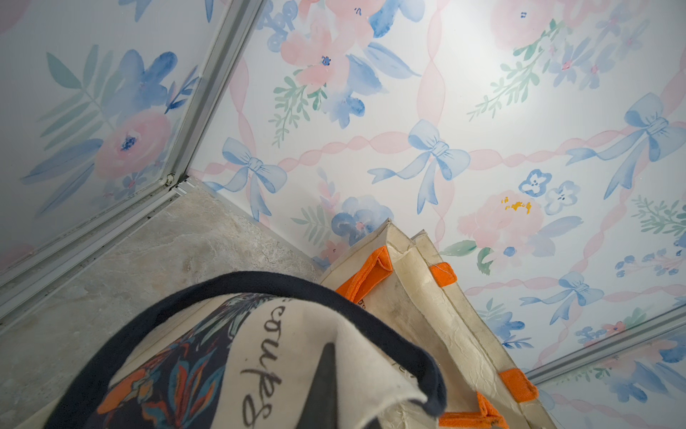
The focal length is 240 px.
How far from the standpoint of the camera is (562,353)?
770 mm

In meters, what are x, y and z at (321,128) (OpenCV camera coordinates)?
(-0.034, -0.167, 0.475)

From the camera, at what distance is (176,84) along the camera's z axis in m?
0.36

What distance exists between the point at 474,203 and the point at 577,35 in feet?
0.99

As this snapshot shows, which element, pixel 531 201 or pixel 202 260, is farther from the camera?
pixel 531 201

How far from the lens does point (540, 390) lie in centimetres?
78.1

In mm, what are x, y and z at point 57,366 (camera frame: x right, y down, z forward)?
(-272, 134, 231)

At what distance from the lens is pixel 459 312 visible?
0.40 m

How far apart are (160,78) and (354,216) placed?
407mm

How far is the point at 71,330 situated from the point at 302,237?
400mm

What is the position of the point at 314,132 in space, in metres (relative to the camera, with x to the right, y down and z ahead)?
(-0.048, -0.161, 0.478)

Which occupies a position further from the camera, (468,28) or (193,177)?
(193,177)

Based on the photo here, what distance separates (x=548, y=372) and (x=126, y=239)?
1.17 m

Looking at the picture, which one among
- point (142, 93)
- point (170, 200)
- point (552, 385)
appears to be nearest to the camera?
point (142, 93)

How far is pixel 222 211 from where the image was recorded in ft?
1.64

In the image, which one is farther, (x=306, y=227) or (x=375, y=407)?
(x=306, y=227)

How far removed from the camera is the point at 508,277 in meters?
0.64

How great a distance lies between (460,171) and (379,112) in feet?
0.69

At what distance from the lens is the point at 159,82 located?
1.071 ft

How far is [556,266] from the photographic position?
0.62 metres

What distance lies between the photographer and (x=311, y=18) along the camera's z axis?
0.39m

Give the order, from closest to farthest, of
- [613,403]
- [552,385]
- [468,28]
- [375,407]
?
[375,407] → [468,28] → [613,403] → [552,385]

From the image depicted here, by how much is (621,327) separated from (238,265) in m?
1.07
